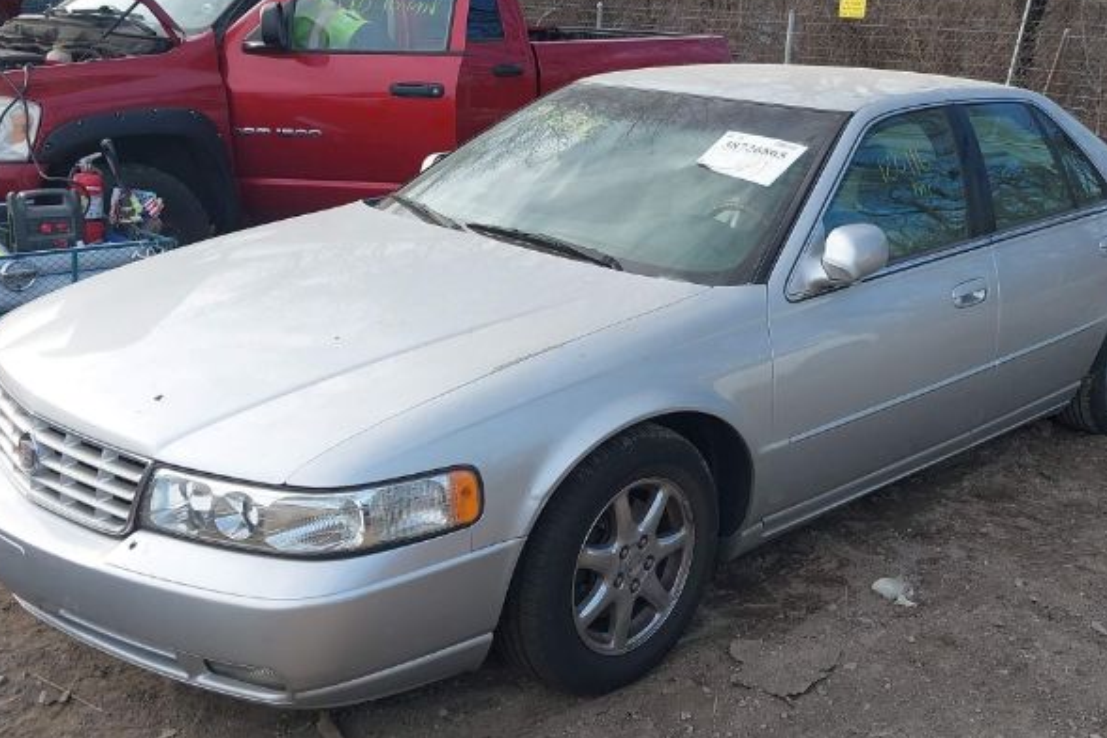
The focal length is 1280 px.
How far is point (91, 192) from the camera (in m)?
5.516
